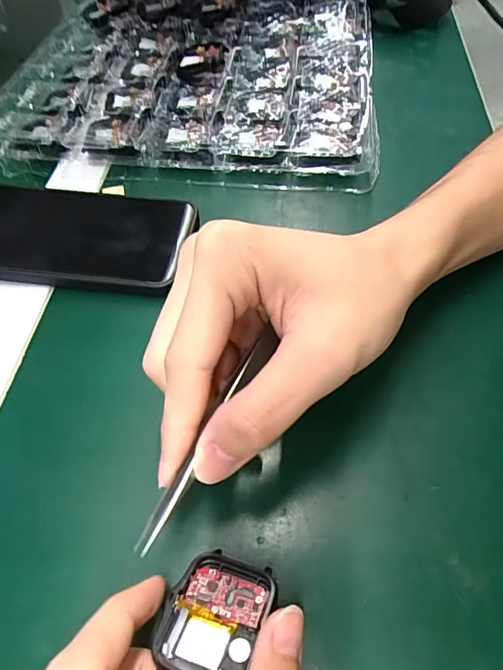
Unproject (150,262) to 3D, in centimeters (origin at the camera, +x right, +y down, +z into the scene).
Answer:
(-6.1, -4.3, 27.7)

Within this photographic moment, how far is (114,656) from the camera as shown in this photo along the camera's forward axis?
0.435ft

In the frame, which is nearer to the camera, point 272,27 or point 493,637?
point 493,637

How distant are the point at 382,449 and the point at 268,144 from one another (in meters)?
0.23

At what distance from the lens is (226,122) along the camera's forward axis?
34.9cm

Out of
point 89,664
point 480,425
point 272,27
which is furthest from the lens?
point 272,27

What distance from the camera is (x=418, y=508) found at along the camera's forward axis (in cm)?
19.5

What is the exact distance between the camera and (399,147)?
358mm

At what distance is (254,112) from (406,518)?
31.2cm

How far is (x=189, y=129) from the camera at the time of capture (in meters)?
0.35

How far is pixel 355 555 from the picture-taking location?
0.19 metres

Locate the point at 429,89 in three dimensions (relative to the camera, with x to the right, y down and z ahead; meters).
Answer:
(0.159, -0.219, 0.406)

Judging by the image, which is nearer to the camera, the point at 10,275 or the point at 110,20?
the point at 10,275

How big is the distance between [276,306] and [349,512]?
0.334ft

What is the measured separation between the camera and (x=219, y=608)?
0.17 metres

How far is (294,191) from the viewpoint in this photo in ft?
1.07

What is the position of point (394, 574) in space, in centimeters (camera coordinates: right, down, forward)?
(6.0, 10.1, 18.2)

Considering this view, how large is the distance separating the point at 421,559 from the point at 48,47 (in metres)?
0.50

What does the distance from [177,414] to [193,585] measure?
0.07 meters

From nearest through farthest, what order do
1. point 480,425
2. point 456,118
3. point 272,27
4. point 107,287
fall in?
point 480,425
point 107,287
point 456,118
point 272,27

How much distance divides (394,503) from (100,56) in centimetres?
44.0

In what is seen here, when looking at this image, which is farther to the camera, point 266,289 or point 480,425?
point 480,425

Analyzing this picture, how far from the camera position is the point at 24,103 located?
371 mm
